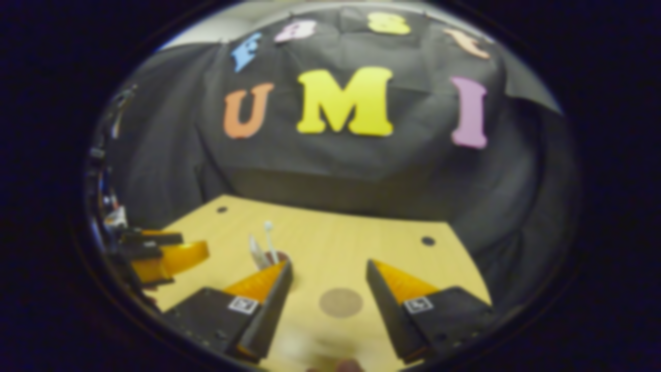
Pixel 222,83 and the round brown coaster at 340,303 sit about 119.7 cm from each other.
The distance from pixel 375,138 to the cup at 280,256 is 50.9 cm.
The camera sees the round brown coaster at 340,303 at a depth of 27.2 cm.
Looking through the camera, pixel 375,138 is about 54.9 cm away.
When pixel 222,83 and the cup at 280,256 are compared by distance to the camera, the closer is the cup at 280,256.
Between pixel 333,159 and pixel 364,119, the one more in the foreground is pixel 364,119.
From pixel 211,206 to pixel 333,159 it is 61.8 cm.
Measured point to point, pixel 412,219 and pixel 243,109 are 94.9 cm apart.
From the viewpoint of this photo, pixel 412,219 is 61.6 cm away.
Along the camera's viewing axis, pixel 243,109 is 62.5 cm out.
